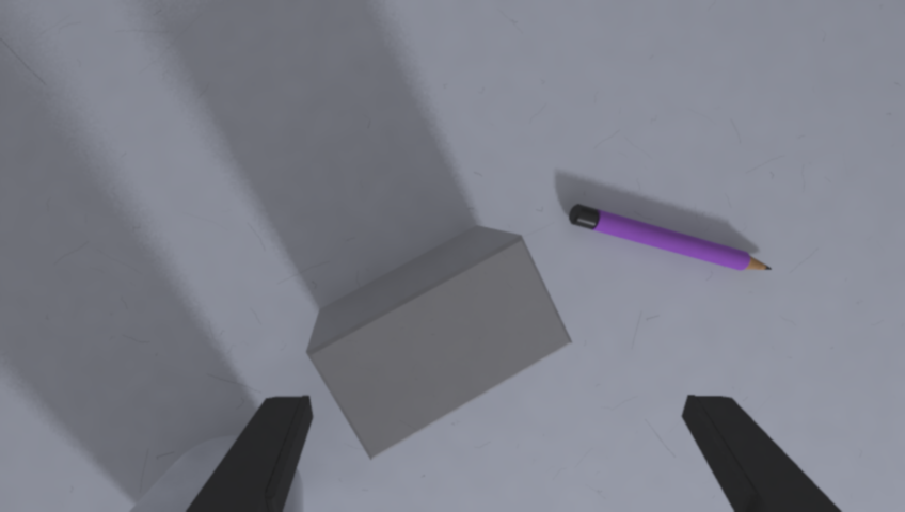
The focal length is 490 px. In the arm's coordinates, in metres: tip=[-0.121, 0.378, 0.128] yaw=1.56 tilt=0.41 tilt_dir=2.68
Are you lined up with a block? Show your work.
Block: at (434, 335)
Going straight down, the gripper lands at: (465, 358)
Gap right in the picture: about -0.008 m
Gap up in the picture: about 0.006 m
Picture right, in the arm's axes = (cos(yaw), sin(yaw)) = (cos(1.56), sin(1.56)) = (0.011, 1.000)
Picture up, in the arm's axes = (-sin(yaw), cos(yaw)) = (-1.000, 0.011)
Move = gap right * picture right + gap up * picture up = -0.008 * (0.011, 1.000) + 0.006 * (-1.000, 0.011) = (-0.006, -0.008) m
Target = tip + move = (-0.121, 0.378) + (-0.006, -0.008) = (-0.127, 0.370) m
Distance to move = sqrt((-0.006)^2 + (-0.008)^2) = 0.010 m
Lined up (within 0.02 m)? 0.010 < 0.02, so yes
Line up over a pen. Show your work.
Pen: at (662, 238)
Going straight down, the gripper lands at: (465, 358)
Gap right in the picture: about 0.085 m
Gap up in the picture: about 0.027 m
Picture right, in the arm's axes = (cos(yaw), sin(yaw)) = (cos(1.56), sin(1.56)) = (0.011, 1.000)
Picture up, in the arm's axes = (-sin(yaw), cos(yaw)) = (-1.000, 0.011)
Move = gap right * picture right + gap up * picture up = 0.085 * (0.011, 1.000) + 0.027 * (-1.000, 0.011) = (-0.026, 0.085) m
Target = tip + move = (-0.121, 0.378) + (-0.026, 0.085) = (-0.147, 0.463) m
Distance to move = sqrt((-0.026)^2 + 0.085^2) = 0.089 m
Lined up before the move (within 0.02 m)? 0.089 >= 0.02, so no
